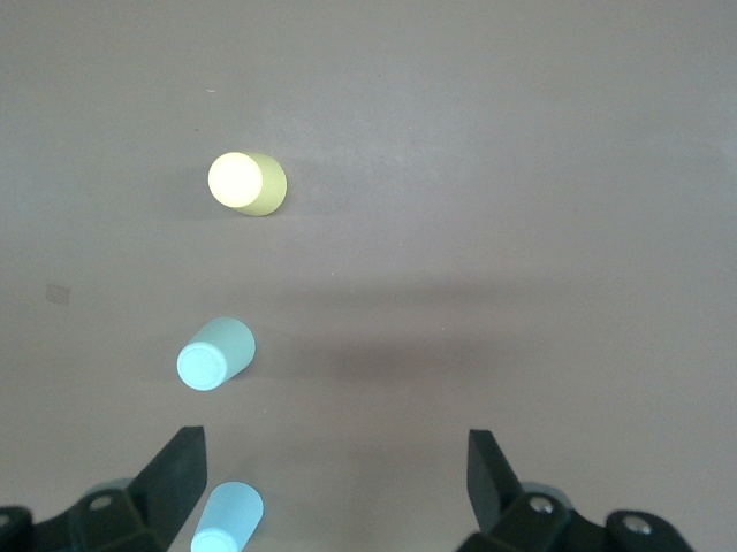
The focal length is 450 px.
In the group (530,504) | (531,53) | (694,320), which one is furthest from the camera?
(694,320)

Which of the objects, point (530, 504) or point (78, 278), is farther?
point (78, 278)

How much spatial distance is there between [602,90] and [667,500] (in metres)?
0.534

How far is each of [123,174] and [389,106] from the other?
1.090 feet

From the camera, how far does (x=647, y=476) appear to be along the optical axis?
58.1cm

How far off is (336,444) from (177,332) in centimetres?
25.1

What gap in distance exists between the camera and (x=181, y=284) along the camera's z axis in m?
0.558

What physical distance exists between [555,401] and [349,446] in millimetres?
273

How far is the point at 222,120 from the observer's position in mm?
528

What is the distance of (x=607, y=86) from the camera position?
514 mm

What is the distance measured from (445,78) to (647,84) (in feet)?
0.773

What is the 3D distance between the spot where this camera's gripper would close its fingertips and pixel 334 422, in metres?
0.437

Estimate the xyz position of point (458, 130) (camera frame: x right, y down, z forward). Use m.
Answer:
(0.103, -0.174, 0.524)

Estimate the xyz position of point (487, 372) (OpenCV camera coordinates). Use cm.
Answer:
(14.8, 12.0, 56.6)

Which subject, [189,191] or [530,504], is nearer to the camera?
[530,504]

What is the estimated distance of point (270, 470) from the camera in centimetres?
59.2

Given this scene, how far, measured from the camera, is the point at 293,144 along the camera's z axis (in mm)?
530

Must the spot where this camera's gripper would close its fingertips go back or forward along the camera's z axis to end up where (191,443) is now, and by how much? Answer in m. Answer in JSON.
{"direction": "back", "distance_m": 0.026}

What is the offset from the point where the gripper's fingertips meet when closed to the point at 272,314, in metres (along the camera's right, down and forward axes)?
(-0.114, -0.013, 0.397)

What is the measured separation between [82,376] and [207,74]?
417mm

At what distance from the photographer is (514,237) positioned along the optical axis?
0.541 m

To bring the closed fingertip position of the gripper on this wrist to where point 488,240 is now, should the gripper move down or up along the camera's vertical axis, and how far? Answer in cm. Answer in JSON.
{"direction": "up", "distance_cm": 10.5}

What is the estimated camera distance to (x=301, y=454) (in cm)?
58.8

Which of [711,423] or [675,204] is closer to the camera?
[675,204]

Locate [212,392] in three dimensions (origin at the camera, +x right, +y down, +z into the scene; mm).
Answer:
(-207, 150, 578)

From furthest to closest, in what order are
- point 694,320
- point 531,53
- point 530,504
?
point 694,320, point 531,53, point 530,504

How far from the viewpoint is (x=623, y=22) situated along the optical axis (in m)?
0.504
